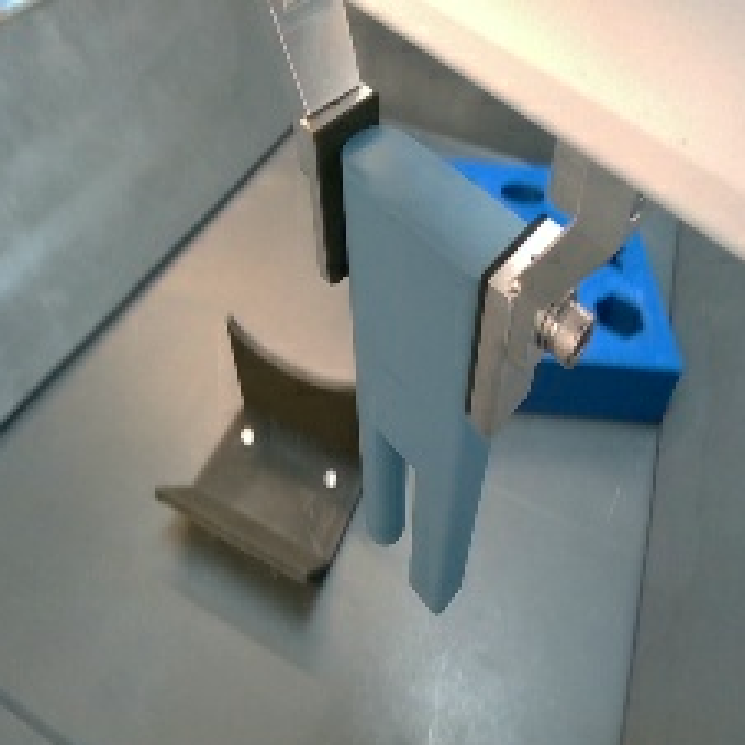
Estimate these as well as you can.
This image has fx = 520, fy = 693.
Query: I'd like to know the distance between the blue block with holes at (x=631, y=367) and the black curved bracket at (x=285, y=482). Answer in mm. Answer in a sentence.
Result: A straight line from the blue block with holes at (x=631, y=367) to the black curved bracket at (x=285, y=482) would be 282 mm long.
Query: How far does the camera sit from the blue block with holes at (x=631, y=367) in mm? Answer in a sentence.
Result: Relative to the camera, the blue block with holes at (x=631, y=367) sits at a depth of 409 mm.
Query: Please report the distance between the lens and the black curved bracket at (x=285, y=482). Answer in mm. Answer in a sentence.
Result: The black curved bracket at (x=285, y=482) lies at roughly 396 mm from the camera.
